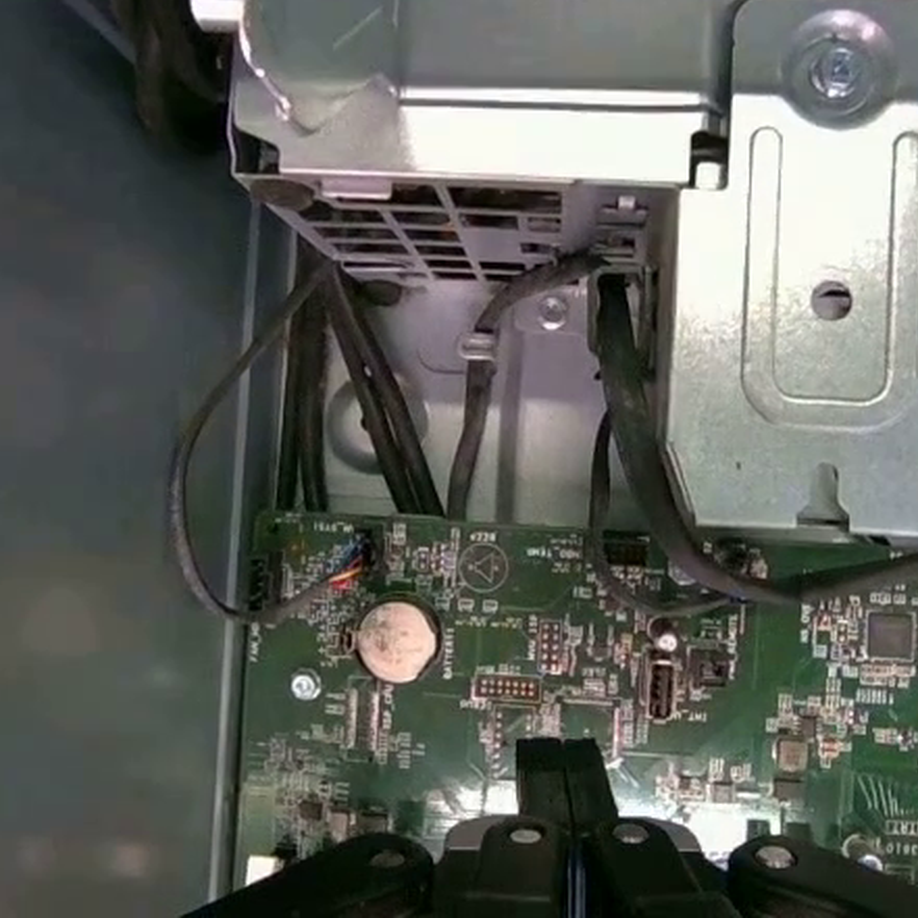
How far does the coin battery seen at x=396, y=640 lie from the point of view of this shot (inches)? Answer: It's roughly 8.1 in from the lens.
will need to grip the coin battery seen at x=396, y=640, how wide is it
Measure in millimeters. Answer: It measures about 20 mm.
